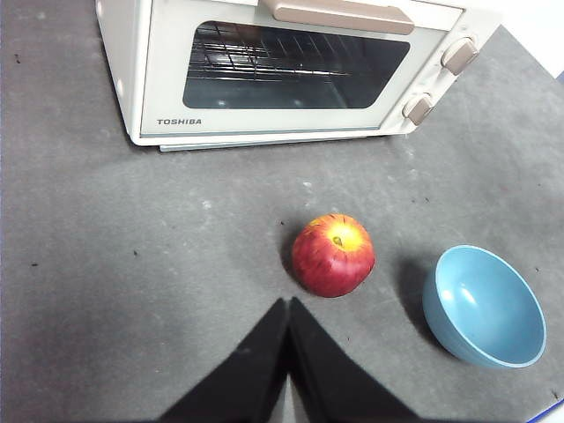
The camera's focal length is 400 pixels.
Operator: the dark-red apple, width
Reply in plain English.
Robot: The breadth of the dark-red apple is about 7.7 cm.
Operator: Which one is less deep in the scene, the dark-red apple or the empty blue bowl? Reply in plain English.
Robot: Looking at the dark-red apple and the empty blue bowl, what sits nearer the lens is the dark-red apple.
